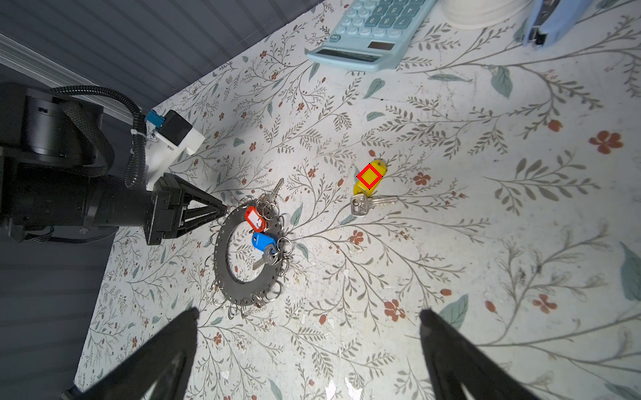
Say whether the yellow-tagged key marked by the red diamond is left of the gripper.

no

